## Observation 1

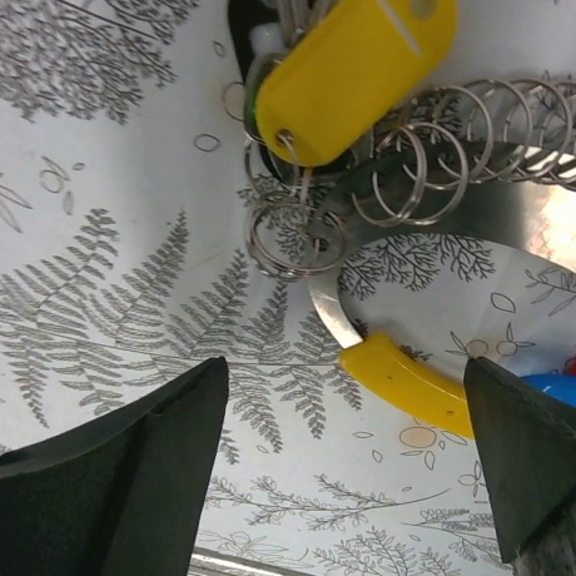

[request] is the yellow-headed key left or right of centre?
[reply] Right.
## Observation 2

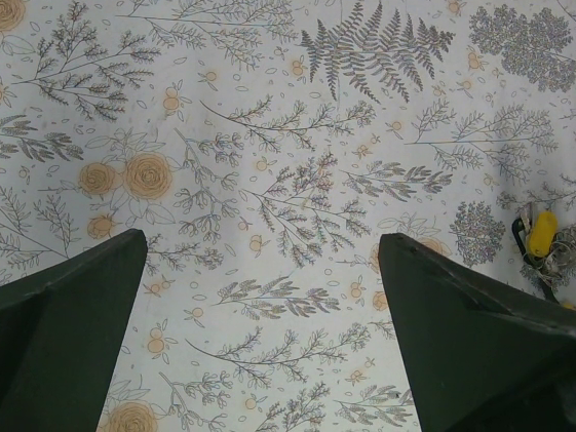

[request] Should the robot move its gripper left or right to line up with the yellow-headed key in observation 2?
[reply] Right.
